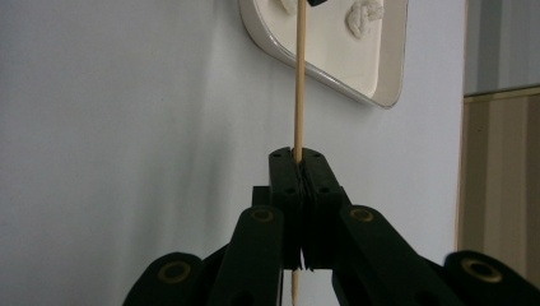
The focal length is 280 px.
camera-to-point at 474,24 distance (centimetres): 112.4
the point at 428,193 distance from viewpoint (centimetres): 29.8
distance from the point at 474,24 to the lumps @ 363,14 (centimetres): 128.6
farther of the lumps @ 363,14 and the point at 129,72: lumps @ 363,14
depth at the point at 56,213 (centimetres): 8.7
